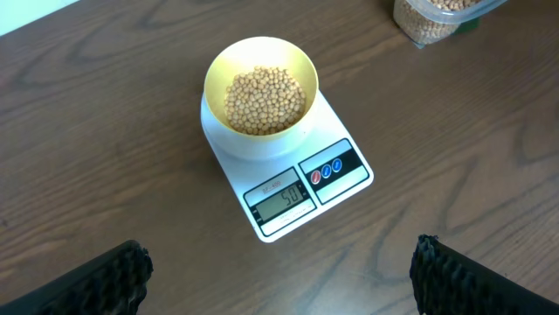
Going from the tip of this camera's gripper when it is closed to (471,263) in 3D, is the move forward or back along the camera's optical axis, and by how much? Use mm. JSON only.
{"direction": "back", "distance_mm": 19}

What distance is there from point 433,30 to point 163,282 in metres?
0.447

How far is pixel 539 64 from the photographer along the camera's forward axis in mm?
389

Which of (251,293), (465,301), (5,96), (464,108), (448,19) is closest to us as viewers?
(465,301)

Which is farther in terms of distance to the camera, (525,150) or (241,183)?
(525,150)

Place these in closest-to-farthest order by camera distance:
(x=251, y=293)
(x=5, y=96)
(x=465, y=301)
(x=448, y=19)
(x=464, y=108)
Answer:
(x=465, y=301), (x=251, y=293), (x=448, y=19), (x=464, y=108), (x=5, y=96)

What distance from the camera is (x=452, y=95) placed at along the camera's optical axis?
1.239 ft

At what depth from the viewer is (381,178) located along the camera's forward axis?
0.345 metres

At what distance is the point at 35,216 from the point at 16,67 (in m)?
0.234

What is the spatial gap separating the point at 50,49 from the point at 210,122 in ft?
1.039

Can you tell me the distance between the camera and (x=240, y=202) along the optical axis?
1.056 feet

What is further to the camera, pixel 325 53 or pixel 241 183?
pixel 325 53

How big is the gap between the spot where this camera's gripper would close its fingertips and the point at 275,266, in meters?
0.239

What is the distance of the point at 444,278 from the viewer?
8.3 cm

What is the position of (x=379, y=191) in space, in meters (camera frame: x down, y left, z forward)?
(0.040, -0.118, 0.341)

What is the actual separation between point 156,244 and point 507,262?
397 millimetres

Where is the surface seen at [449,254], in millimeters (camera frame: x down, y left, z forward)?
(28, -49, 83)

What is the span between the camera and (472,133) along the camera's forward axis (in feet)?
1.181

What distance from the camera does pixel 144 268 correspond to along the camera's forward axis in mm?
96

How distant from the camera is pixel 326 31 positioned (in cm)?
41.7

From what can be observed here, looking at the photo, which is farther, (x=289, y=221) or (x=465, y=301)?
(x=289, y=221)

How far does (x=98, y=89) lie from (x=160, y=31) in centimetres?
12.5

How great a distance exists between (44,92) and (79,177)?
0.488 feet

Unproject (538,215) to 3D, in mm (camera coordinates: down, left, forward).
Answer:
(67, -298, 326)

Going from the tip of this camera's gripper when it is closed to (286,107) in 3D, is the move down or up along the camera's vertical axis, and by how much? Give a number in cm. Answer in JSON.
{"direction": "up", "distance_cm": 9.1}

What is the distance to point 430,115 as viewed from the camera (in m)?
0.370

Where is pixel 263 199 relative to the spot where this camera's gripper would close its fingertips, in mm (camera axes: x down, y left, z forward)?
(14, 20, 227)
